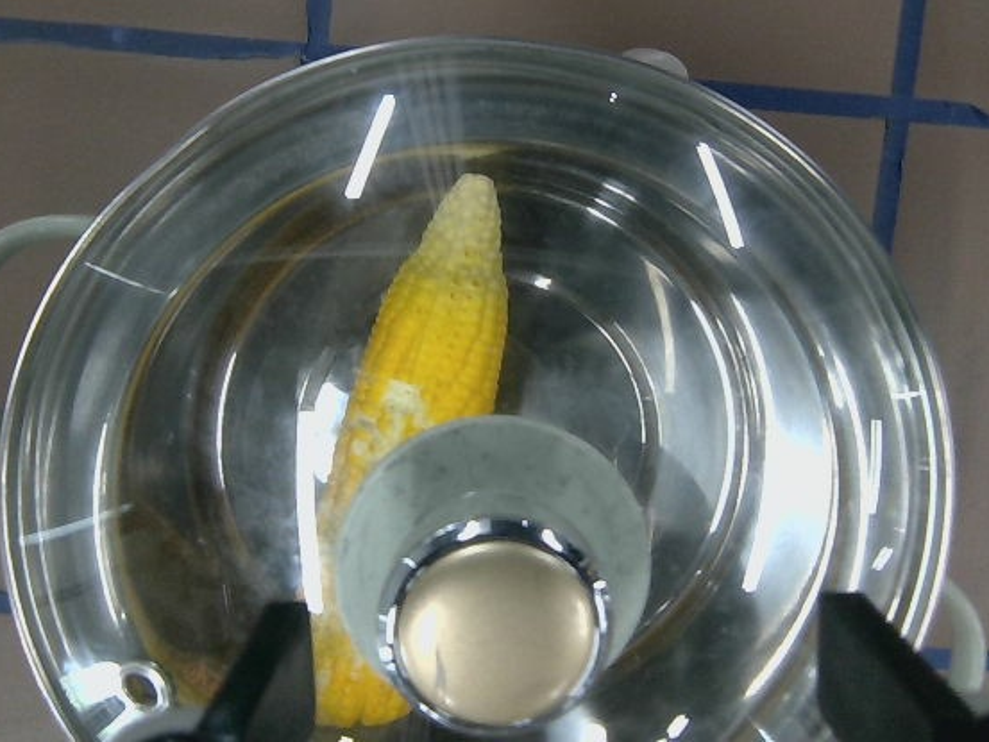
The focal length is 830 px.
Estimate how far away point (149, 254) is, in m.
0.210
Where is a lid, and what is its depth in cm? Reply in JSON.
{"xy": [639, 281], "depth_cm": 29.6}
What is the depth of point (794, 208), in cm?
21.5
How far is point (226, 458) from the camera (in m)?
0.298
